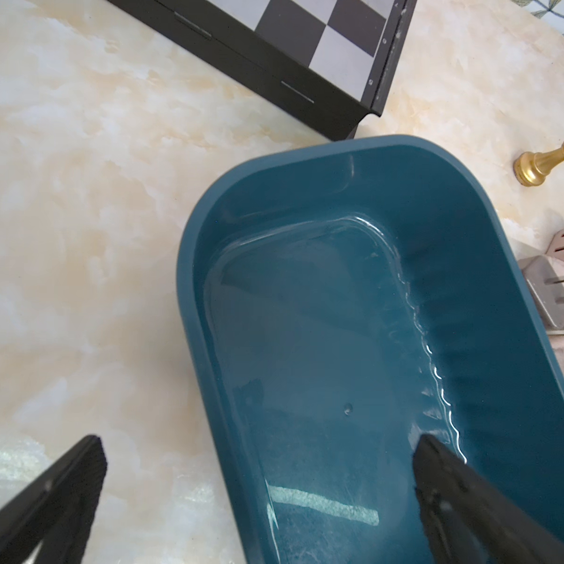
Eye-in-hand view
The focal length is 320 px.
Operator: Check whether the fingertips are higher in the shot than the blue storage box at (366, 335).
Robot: No.
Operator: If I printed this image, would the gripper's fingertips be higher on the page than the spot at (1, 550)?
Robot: Yes.
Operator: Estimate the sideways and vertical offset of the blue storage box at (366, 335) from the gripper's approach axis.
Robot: It's 6.5 cm to the right and 3.1 cm down in the gripper's frame.
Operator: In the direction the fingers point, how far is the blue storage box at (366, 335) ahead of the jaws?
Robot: Around 9.6 cm to go.
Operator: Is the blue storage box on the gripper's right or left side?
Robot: The answer is right.
